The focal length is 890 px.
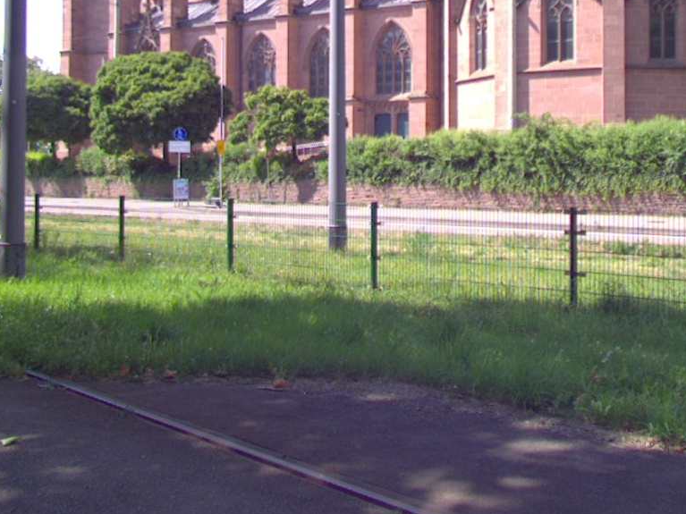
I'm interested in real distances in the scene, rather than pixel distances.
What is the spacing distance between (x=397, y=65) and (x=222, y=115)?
12.5 metres

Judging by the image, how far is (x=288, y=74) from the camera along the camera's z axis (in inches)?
2275

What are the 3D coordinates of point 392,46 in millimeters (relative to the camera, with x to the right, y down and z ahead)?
(3127, -12871, 55045)

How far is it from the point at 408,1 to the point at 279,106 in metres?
16.7

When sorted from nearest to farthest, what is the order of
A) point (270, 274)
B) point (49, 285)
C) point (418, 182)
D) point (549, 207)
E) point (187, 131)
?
point (49, 285) < point (270, 274) < point (549, 207) < point (418, 182) < point (187, 131)

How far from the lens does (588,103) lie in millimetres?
38349

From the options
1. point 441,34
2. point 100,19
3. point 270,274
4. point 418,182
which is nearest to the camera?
point 270,274

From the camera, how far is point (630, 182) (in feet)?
101

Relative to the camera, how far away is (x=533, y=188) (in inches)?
1311

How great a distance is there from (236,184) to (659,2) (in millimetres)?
21537

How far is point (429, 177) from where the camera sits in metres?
36.5

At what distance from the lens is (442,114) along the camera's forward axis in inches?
2108

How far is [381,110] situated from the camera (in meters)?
55.7

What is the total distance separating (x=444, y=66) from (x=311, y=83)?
1569cm

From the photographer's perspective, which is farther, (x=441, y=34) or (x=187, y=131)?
(x=441, y=34)

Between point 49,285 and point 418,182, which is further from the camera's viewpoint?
point 418,182

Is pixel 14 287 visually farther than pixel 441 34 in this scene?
No

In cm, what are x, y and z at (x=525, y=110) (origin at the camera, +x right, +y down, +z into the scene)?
(827, -644, 3972)

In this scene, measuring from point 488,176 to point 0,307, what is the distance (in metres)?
26.9

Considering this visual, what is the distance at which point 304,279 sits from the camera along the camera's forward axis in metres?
12.6

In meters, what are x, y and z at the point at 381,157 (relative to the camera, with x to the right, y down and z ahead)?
(1.68, -4.14, 38.16)

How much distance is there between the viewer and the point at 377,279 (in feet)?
40.5

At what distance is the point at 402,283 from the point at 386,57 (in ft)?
149
